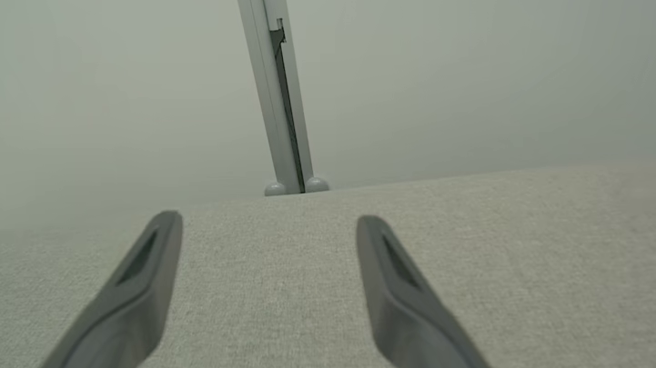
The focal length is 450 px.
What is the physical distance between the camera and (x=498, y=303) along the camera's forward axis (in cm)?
27.0

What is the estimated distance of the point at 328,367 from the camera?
9.31 inches

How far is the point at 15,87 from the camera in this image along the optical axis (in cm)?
69.1

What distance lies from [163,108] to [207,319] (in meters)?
0.507

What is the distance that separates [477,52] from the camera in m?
0.651

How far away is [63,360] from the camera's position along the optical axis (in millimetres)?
62

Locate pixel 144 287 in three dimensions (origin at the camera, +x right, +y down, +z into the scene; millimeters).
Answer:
(-33, 19, 76)

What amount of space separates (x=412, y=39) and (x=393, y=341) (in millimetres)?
618

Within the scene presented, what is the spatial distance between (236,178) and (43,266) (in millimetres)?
401

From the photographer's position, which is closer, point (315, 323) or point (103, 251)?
point (315, 323)

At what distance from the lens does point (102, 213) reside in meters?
0.790

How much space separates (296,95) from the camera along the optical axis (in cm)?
68.9

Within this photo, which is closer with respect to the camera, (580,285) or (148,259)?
(148,259)

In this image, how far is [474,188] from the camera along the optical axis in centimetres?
41.3

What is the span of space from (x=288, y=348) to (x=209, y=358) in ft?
0.154

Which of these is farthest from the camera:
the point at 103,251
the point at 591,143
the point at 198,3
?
the point at 591,143

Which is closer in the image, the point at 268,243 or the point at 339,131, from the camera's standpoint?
the point at 268,243

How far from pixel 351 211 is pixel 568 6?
44.6 cm

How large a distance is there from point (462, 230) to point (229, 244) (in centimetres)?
18.3

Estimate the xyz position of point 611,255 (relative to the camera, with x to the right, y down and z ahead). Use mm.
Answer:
(179, 46, 300)

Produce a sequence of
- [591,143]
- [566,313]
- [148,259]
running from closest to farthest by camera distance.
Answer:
[148,259] < [566,313] < [591,143]

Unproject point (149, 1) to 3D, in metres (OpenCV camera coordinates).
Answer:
(-0.260, -0.268, 0.629)

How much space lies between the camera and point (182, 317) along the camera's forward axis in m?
0.283
